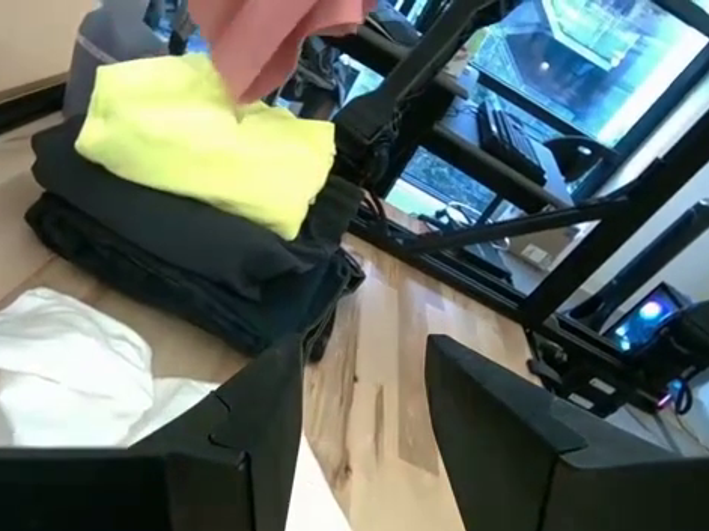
The white cloth near (79, 397) is located 24 cm from the end effector's fingertips.
In the gripper frame, the vertical correction needed to align with the pink cloth near (256, 30) is 10 cm up.
The arm's lateral step to align the jaws with the pink cloth near (256, 30) is 5 cm to the left.
